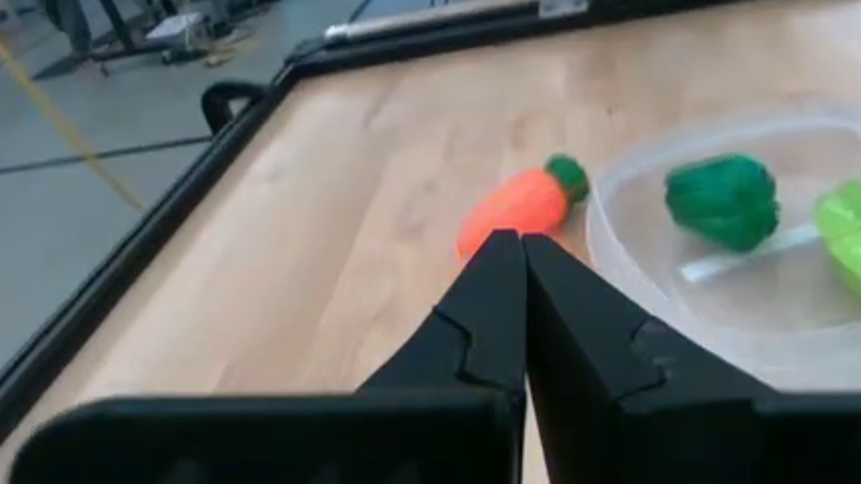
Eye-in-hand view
Q: To get to the dark green toy pepper, must the toy carrot move right or left in the picture?
A: right
Q: Is the dark green toy pepper narrow enough to fit in a gripper that opens to 100 millimeters?
A: yes
